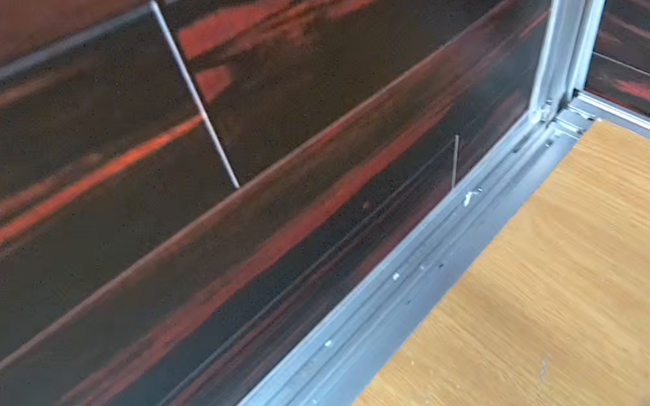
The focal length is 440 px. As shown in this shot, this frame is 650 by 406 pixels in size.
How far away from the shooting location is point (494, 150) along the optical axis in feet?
1.734

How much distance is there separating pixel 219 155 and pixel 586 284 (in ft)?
1.045

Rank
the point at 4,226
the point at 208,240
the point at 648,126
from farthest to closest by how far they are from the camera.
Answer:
the point at 648,126
the point at 208,240
the point at 4,226

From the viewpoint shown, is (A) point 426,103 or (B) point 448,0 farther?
(A) point 426,103

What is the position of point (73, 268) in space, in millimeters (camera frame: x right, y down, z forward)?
(-118, 30, 238)

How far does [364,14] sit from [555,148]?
1.054ft

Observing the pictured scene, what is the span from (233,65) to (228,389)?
0.257 m

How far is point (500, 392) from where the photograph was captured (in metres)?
0.321

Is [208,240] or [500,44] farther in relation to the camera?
[500,44]

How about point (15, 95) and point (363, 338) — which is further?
point (363, 338)

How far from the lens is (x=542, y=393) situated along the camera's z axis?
1.029 feet

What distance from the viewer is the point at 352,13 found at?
0.274 m

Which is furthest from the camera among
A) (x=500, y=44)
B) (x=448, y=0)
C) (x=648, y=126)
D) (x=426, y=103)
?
(x=648, y=126)

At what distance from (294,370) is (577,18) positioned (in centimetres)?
46.5

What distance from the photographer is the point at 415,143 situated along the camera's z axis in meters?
0.404

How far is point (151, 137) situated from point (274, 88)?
7.1 centimetres

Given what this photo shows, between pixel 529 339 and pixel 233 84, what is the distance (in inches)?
11.28

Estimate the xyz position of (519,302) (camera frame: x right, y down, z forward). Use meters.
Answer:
(0.171, 0.082, 0.362)

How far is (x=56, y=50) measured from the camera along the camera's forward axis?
0.188 meters

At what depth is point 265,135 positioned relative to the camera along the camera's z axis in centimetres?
27.6

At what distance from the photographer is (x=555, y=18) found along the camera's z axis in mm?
464

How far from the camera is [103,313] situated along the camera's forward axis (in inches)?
10.28

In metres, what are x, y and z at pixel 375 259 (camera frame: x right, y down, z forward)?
(0.056, 0.055, 0.453)
